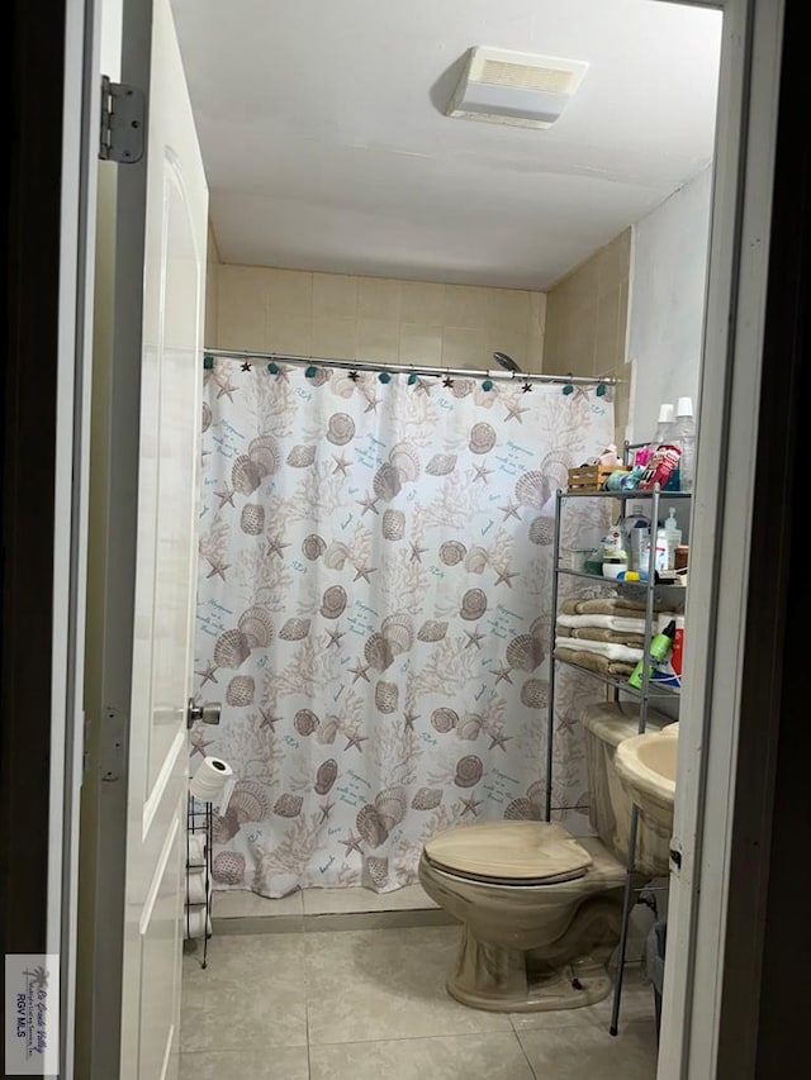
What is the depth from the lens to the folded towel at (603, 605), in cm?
215.0
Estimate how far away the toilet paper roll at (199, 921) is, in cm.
213.9
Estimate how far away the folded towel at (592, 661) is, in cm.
210.9
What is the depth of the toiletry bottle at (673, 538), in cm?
198.2
